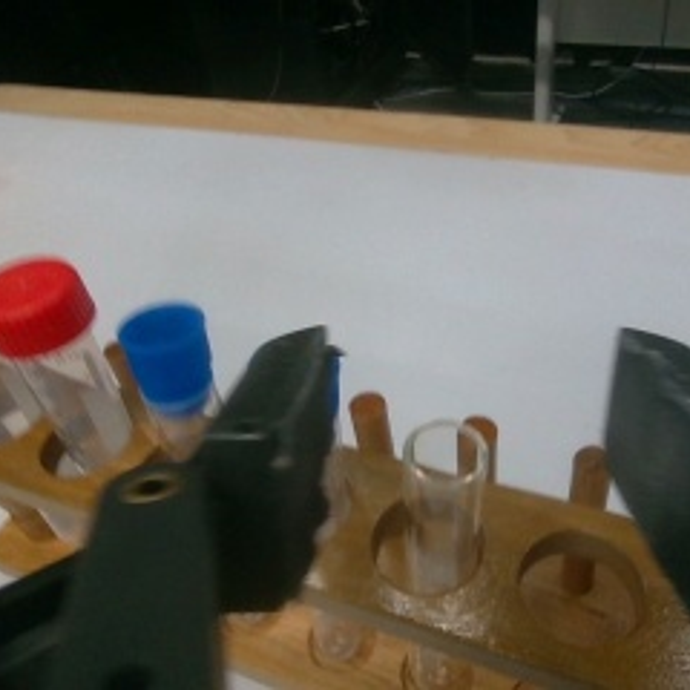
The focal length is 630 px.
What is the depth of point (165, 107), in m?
0.576
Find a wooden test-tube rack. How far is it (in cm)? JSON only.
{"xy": [544, 636], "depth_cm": 11.0}
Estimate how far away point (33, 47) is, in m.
1.438
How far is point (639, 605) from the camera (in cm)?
11.3
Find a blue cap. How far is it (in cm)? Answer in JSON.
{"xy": [165, 340], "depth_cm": 11.8}
